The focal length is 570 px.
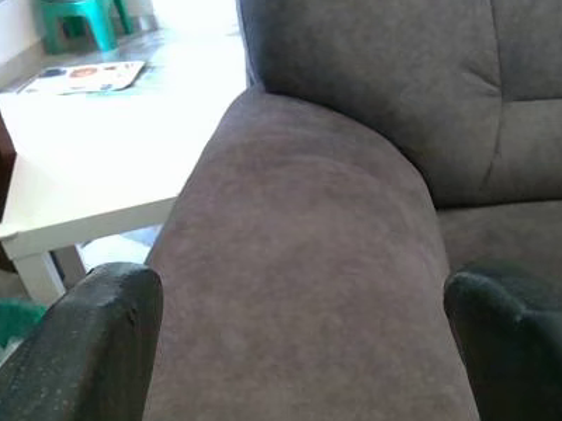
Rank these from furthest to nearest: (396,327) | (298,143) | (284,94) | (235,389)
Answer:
1. (284,94)
2. (298,143)
3. (396,327)
4. (235,389)

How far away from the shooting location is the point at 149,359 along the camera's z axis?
0.093 metres

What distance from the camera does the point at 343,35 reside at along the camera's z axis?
2.224ft

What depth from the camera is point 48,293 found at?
98.9cm

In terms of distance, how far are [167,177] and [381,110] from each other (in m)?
0.448

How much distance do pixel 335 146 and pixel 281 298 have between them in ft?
0.924

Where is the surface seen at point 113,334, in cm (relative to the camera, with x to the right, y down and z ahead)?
(-2.1, 1.6, 7.1)

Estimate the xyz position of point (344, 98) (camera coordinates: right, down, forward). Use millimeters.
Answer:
(77, -136, 699)

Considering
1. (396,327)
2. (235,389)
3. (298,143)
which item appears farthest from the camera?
(298,143)

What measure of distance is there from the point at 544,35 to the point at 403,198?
0.871 ft

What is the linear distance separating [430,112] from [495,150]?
0.306 feet

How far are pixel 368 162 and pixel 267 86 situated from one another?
194mm

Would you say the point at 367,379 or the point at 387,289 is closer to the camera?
the point at 367,379

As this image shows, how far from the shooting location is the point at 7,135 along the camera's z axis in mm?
1155

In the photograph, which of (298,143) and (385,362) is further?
(298,143)

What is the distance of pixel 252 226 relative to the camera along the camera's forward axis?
1.534 ft

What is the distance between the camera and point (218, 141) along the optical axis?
0.668 m

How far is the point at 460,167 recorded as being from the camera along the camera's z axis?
0.705m

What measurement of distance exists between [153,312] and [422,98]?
2.083 feet

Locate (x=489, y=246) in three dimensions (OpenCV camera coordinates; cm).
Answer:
(23.6, 4.0, 64.3)

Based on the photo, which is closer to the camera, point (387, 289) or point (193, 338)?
point (193, 338)

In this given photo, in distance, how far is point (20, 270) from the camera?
948 millimetres

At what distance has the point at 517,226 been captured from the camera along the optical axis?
674 mm
